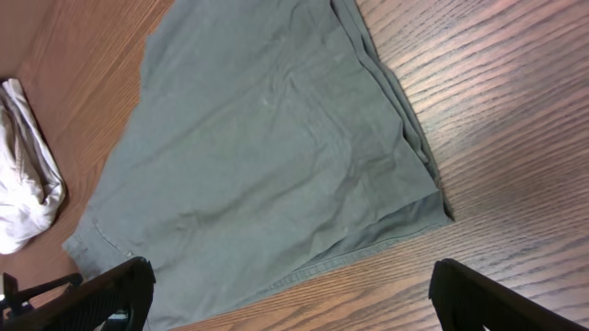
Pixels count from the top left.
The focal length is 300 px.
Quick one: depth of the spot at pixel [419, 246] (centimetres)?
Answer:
24.2 centimetres
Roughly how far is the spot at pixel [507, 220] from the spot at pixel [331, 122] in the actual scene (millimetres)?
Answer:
150 millimetres
